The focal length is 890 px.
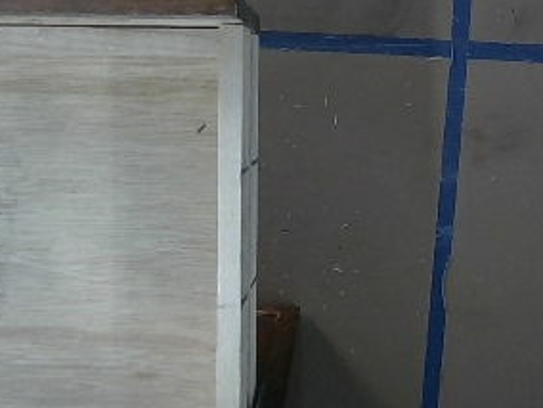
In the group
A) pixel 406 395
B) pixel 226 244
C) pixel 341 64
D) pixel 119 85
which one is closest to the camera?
pixel 226 244

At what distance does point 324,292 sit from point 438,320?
6.9 centimetres

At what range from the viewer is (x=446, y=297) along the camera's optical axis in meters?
0.511

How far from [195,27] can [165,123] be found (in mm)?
48

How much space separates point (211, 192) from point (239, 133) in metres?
0.054

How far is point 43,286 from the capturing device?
0.398m

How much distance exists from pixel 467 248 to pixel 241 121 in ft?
0.702

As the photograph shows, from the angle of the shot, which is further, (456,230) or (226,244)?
(456,230)

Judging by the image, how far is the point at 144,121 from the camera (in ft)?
1.262

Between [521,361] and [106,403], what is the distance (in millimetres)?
246

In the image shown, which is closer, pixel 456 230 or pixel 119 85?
pixel 119 85

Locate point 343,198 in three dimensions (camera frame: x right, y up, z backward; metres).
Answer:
(0.041, 0.003, -0.505)

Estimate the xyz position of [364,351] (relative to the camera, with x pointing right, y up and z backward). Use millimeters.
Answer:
(55, -87, -522)

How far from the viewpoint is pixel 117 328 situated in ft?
1.304

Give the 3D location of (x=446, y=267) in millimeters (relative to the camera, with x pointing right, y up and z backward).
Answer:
(101, -36, -507)

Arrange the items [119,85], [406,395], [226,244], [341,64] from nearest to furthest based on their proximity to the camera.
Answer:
[226,244], [119,85], [341,64], [406,395]

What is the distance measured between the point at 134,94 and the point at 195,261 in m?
0.076

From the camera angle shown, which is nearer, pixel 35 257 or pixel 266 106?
pixel 35 257

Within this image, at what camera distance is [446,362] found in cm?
51.9

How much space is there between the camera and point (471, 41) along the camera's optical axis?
481mm

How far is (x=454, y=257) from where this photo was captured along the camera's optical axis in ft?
1.660

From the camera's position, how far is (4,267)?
1.306 feet

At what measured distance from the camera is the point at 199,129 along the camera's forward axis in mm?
383
